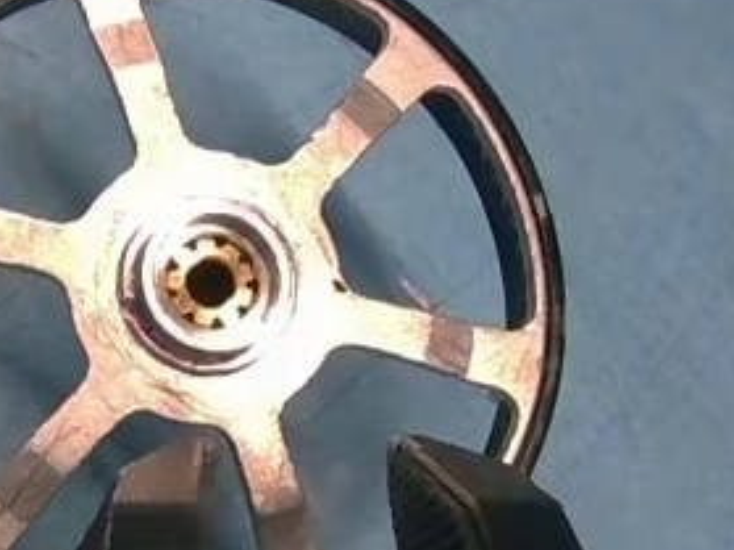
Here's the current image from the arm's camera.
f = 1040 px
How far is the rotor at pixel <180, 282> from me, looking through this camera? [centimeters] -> 11.1
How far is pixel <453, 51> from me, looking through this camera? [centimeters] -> 12.1
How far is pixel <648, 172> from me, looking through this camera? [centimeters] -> 20.9
